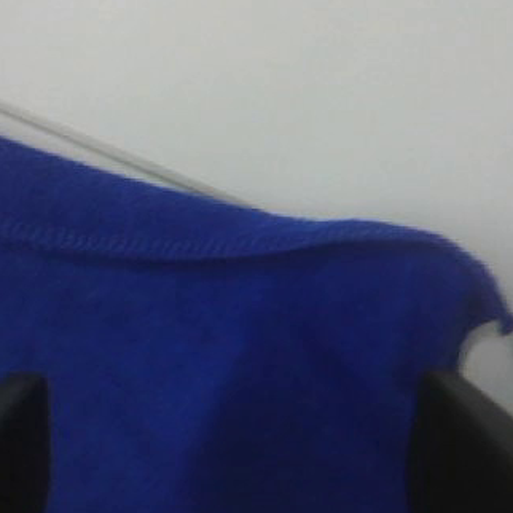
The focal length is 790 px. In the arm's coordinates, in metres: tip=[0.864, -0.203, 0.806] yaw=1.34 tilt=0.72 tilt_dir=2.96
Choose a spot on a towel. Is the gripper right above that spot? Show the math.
Towel: pixel (231, 354)
Spot straight below the gripper: (231, 457)
Offset right in the picture ≈ 0.001 m
Offset up in the picture ≈ 0.023 m
Picture right, in the arm's axes = (cos(yaw), sin(yaw)) = (cos(1.34), sin(1.34)) = (0.229, 0.973)
Picture up, in the arm's axes = (-sin(yaw), cos(yaw)) = (-0.973, 0.229)
Move = offset right · picture right + offset up · picture up = 0.001 · (0.229, 0.973) + 0.023 · (-0.973, 0.229) = (-0.022, 0.006) m
Target = tip + move = (0.864, -0.203) + (-0.022, 0.006) = (0.842, -0.197) m
Distance to move = √((-0.022)² + 0.006²) = 0.023 m
Lined up (within 0.02 m)? 0.023 ≥ 0.02, so no
